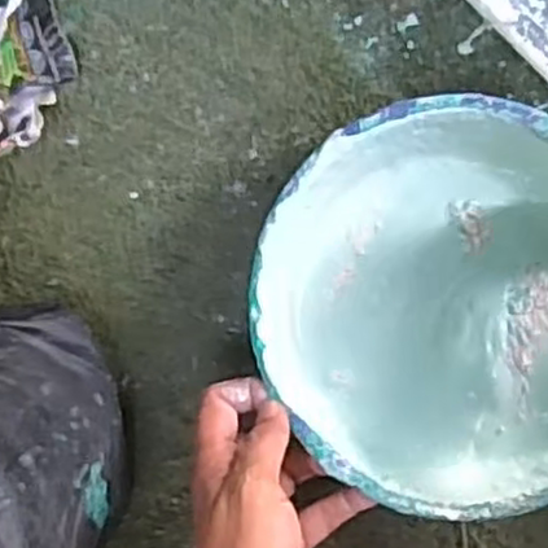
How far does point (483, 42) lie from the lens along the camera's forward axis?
0.509 meters

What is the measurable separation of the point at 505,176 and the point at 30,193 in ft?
0.819

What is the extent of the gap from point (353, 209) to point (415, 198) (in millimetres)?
33

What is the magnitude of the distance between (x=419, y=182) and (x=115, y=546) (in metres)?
0.251

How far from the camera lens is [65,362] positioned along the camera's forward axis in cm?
43.8

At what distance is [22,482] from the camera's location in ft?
1.158

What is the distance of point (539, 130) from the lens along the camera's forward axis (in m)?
0.443

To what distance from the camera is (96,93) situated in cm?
50.0

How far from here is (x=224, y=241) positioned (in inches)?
19.72

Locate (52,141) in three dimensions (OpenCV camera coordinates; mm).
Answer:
(-116, -70, 498)

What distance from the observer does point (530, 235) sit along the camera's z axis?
463mm

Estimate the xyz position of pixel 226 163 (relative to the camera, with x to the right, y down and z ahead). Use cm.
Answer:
(-2.5, -6.0, 50.3)

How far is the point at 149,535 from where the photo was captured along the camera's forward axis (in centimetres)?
49.0

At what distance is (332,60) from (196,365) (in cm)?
18.4

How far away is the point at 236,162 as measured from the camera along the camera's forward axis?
50.3 centimetres

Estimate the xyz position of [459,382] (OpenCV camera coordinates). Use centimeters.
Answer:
(9.4, 5.5, 45.4)

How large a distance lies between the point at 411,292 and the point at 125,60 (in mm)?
198
